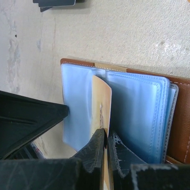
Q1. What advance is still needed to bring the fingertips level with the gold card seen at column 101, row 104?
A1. Approximately 1.9cm.

